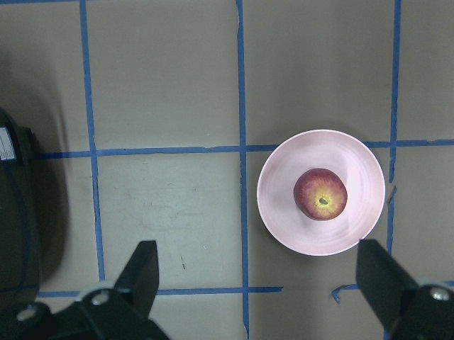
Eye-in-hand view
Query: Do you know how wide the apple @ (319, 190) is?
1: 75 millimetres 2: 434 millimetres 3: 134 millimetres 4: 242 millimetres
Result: 1: 75 millimetres
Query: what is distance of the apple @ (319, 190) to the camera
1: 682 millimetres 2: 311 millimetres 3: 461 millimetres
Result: 3: 461 millimetres
